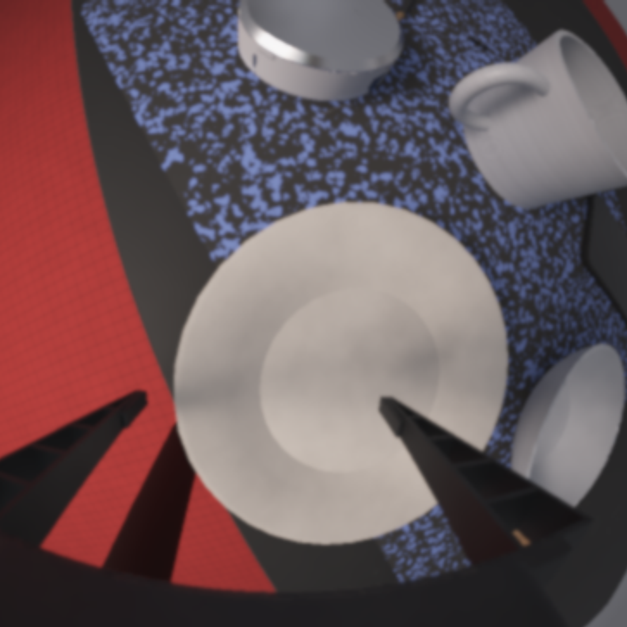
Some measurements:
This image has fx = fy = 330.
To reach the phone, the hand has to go right.
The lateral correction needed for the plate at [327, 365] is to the right.
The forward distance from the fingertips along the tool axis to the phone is two inches.
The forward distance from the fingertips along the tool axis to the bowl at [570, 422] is one inch.
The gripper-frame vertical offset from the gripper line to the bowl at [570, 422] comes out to two inches down.
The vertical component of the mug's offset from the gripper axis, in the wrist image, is five inches up.
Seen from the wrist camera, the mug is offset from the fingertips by five inches to the right.
